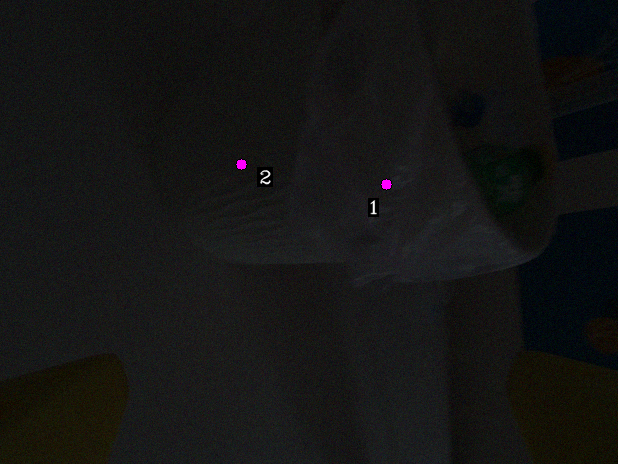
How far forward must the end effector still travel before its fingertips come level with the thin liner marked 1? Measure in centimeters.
10.8
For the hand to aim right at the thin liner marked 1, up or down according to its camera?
up
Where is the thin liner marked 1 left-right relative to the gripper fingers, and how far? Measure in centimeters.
right by 3.5
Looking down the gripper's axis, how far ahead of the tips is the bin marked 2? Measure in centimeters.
20.0
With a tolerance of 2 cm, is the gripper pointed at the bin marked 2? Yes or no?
no
